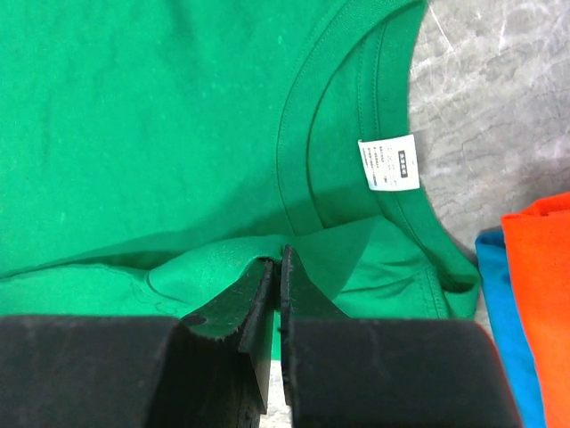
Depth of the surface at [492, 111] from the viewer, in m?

Approx. 0.183 m.

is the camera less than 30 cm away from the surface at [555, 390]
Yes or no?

Yes.

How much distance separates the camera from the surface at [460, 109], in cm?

Approx. 18.7 cm.

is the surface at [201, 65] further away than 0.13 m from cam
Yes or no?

Yes.

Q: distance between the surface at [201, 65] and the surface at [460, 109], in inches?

Approx. 6.1 in.

